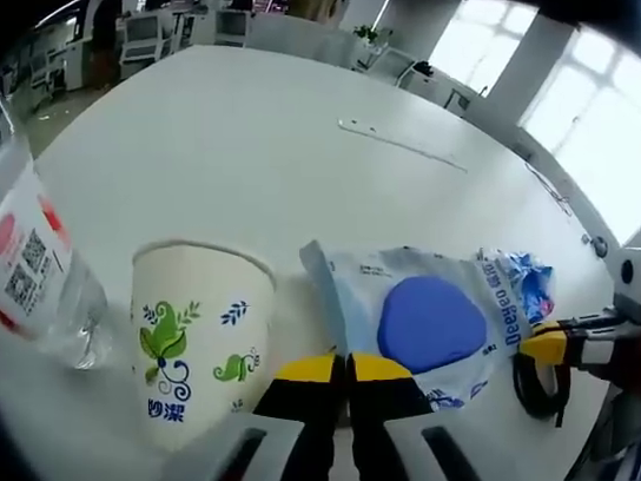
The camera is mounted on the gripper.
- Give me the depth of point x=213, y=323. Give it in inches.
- 3.0 inches
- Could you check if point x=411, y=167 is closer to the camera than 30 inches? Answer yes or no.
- Yes
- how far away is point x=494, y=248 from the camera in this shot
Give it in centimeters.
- 27.6 centimeters
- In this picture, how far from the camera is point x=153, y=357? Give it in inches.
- 2.4 inches
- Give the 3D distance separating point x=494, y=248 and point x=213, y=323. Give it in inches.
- 13.2 inches
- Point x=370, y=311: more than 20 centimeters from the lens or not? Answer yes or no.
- No
